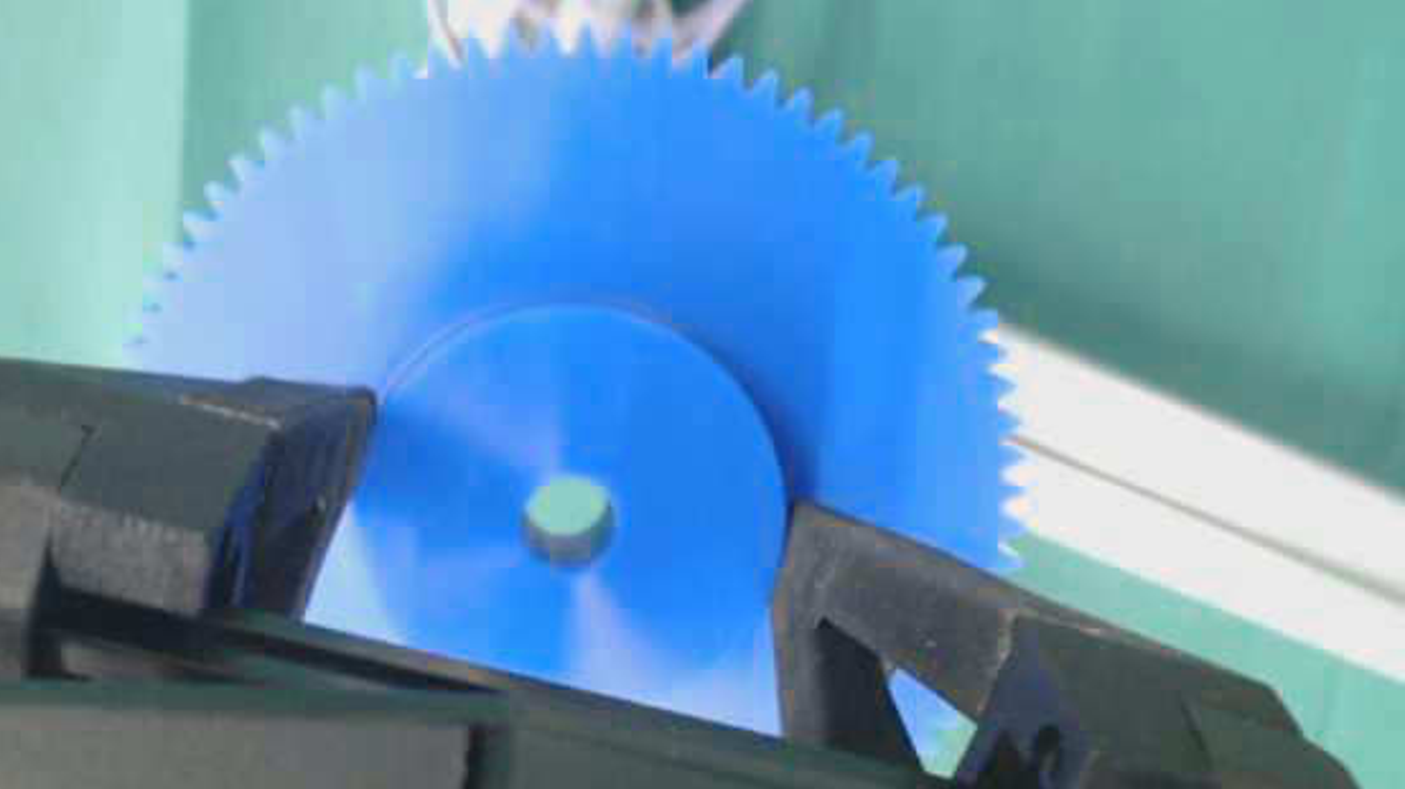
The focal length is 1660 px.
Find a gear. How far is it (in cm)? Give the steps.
Location: (622, 286)
Endpoints: (173, 256), (1009, 458)
Apparent size = sqrt((1009 - 173)**2 + (458 - 256)**2) = 860 px
Real size ~ 9.3 cm
Depth = focal length * real size / apparent size = 1660 * 9.3 / 860 = 18.0 cm
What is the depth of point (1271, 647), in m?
0.31
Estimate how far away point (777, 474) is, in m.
0.18
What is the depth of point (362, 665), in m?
0.13
